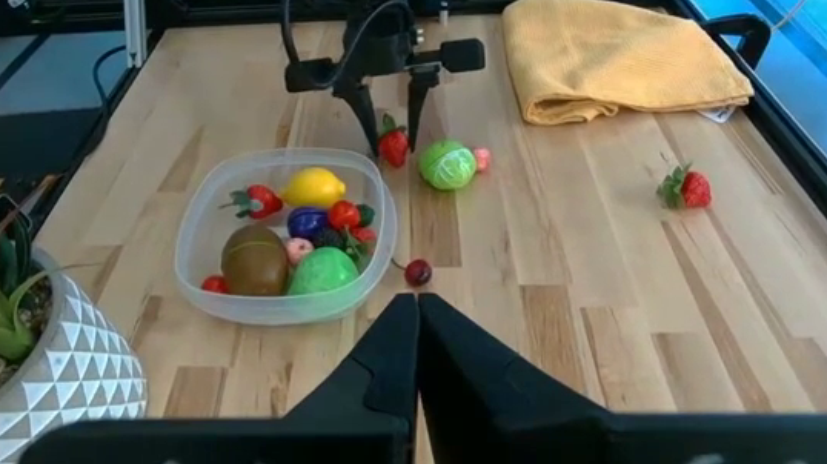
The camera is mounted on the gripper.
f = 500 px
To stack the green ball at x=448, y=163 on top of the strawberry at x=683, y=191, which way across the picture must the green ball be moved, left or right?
right
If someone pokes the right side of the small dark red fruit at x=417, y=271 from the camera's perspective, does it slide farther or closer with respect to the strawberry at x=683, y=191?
farther
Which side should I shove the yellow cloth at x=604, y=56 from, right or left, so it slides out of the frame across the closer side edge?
left
